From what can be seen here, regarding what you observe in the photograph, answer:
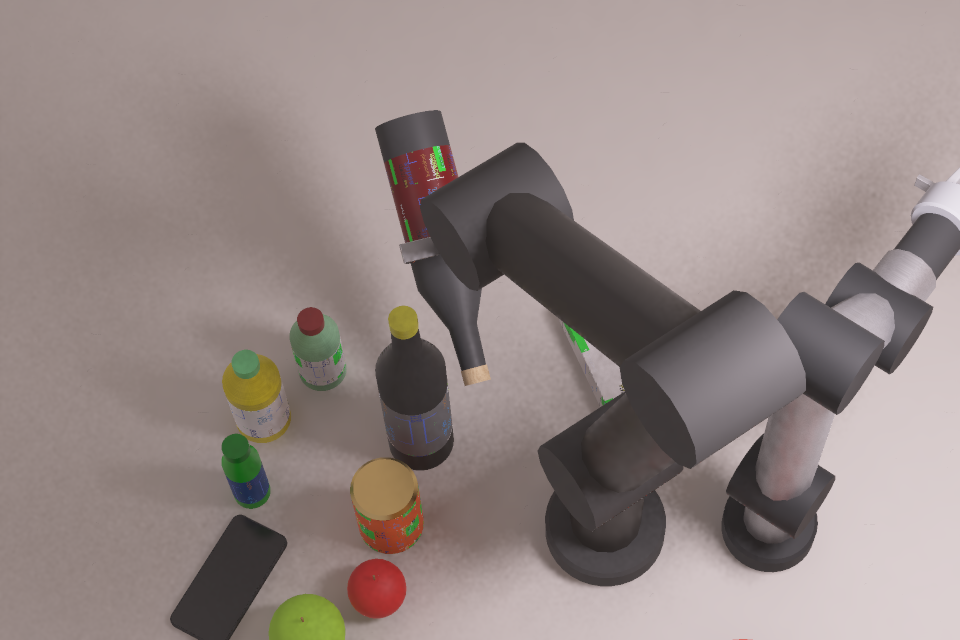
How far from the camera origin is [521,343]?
2.139m

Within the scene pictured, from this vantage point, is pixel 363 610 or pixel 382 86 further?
pixel 382 86

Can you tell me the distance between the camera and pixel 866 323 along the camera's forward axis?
1.676 m

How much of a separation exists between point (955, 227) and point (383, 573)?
27.79 inches

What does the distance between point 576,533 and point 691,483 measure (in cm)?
16.1

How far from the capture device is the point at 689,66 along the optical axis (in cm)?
232.1

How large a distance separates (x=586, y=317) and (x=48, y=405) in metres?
0.845

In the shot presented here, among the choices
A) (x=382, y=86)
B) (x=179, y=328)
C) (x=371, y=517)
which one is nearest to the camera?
(x=371, y=517)

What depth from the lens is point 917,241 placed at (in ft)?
5.939

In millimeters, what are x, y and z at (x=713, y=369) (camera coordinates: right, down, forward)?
(183, 39, 1404)

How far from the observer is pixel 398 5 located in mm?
2383

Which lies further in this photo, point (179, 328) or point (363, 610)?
point (179, 328)

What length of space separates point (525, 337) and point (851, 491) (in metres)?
0.421

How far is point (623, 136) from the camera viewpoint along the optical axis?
2273 millimetres

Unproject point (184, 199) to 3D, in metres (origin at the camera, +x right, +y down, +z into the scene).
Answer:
(-0.371, -0.151, 2.250)

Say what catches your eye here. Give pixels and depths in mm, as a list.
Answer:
- phone (229,580): 2002 mm

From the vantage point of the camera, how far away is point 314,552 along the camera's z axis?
6.636 feet

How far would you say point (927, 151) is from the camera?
2.247 m
